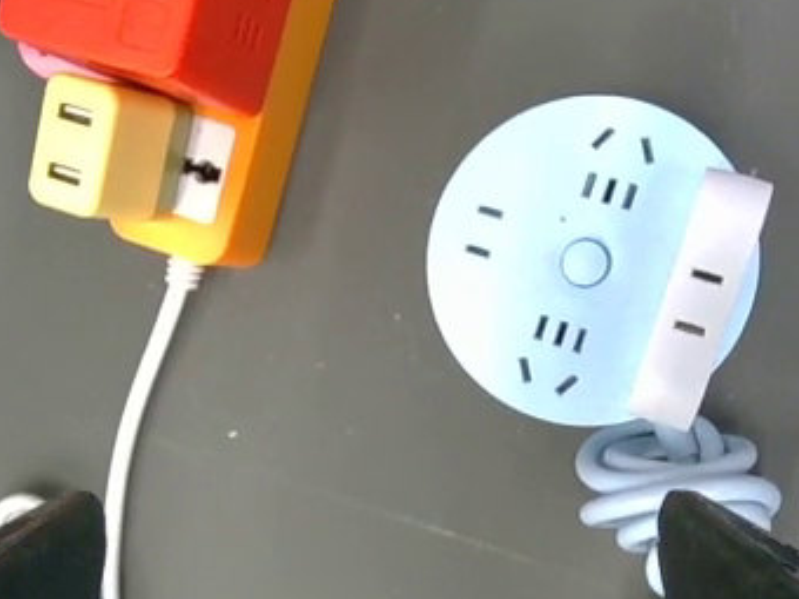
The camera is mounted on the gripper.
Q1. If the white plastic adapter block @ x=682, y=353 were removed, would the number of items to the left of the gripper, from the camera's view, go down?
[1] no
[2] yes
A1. 1

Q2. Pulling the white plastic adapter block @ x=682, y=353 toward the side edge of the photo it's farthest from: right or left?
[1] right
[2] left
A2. 2

